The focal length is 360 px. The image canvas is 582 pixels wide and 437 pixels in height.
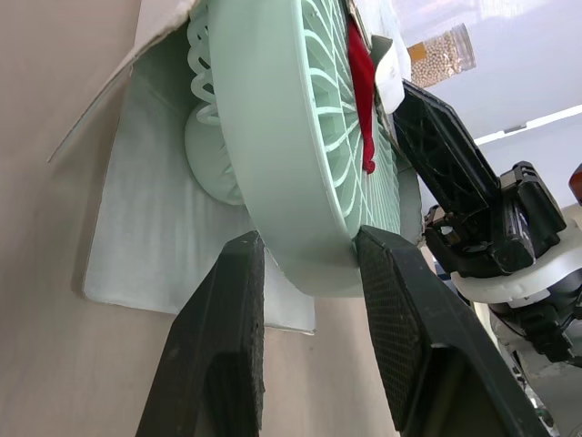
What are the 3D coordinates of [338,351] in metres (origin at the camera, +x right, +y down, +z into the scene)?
(0.032, 0.091, 0.244)

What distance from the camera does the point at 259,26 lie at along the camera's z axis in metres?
0.07

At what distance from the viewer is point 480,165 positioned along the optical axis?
0.546ft

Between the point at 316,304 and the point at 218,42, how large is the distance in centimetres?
18.9

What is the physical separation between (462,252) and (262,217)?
0.13 metres

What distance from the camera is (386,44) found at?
0.437ft

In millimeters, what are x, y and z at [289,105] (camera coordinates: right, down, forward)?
(0, -23, 74)

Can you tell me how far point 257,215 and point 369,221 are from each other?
1.59 inches

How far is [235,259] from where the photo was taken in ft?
0.26

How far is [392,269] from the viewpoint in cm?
7.1

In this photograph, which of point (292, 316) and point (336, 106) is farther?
point (292, 316)

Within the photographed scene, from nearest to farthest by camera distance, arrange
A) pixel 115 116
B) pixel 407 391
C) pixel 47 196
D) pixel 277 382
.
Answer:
pixel 407 391, pixel 47 196, pixel 115 116, pixel 277 382

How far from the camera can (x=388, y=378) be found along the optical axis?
0.07m

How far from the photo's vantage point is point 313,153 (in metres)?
0.08

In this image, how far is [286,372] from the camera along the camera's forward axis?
0.19 meters

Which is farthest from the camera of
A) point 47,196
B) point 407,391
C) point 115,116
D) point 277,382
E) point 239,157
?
point 277,382

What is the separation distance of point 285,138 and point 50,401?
0.09m

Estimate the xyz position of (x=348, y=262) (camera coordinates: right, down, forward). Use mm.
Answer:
(15, 12, 94)

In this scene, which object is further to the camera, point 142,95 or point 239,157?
point 142,95

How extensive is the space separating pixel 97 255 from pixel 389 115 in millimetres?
126

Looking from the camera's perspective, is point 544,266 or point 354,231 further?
point 544,266

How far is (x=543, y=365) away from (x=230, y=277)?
8.35 inches

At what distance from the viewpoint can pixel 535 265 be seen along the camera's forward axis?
0.16 metres
